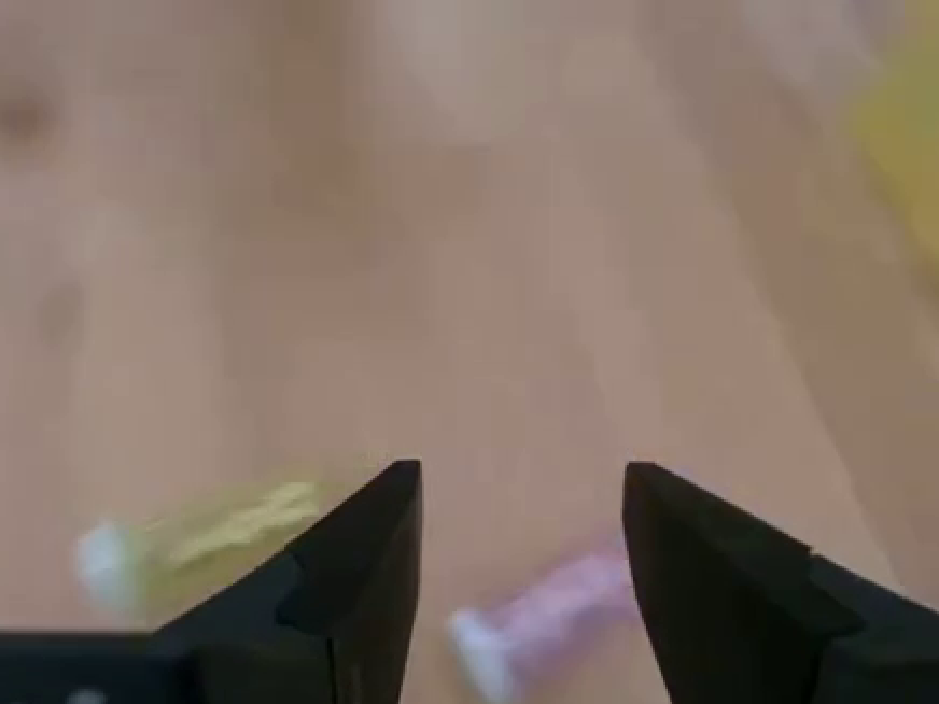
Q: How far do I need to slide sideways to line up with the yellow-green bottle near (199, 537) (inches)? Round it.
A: Maybe 3 inches to the left.
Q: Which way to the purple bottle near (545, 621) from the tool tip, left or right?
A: Right, judging by the image.
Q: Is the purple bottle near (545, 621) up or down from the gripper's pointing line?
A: It's down.
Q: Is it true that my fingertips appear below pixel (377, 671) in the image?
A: No.
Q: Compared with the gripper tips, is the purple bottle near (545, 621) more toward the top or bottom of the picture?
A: The purple bottle near (545, 621) is nearer the bottom of the picture than the gripper tips.
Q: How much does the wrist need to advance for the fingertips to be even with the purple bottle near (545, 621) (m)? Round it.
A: 0.06 metres from the fingertips.
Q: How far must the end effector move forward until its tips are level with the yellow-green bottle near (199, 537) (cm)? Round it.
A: It's 8 centimetres.
